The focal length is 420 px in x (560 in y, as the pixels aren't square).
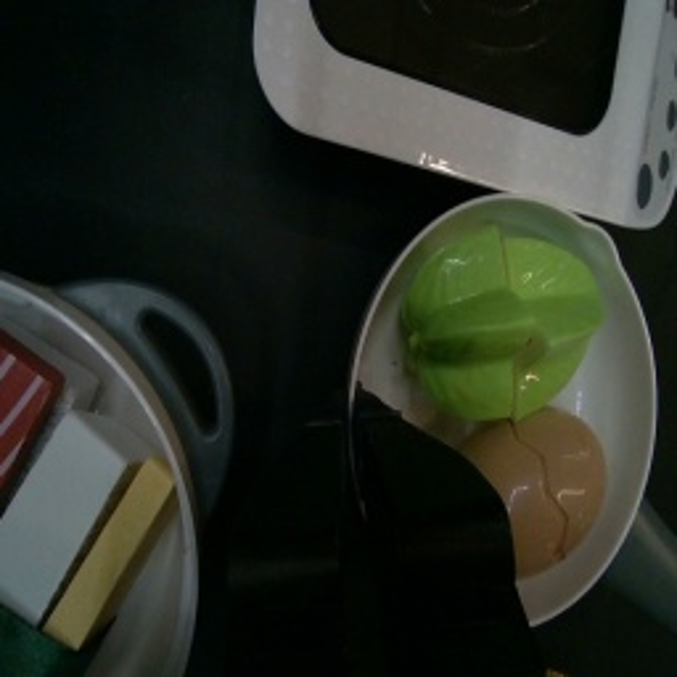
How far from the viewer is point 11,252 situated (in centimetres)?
13.0

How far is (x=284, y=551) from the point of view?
0.070 metres

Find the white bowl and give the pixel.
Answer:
(604, 400)
